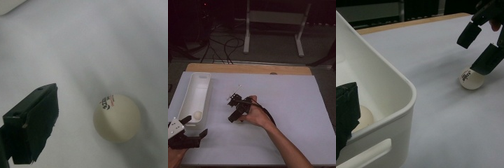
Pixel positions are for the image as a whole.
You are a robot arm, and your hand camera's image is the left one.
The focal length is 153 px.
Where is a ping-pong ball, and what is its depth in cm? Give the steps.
Position in the image: (117, 117)
Edges: (93, 118), (141, 118)
Apparent size = 141 - 93 = 48 px
Physical size ~ 3.9 cm
Distance = focal length * physical size / apparent size = 153 * 3.9 / 48 = 12.4 cm
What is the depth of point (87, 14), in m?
0.16
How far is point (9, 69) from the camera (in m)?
0.16
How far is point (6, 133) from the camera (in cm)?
5.3
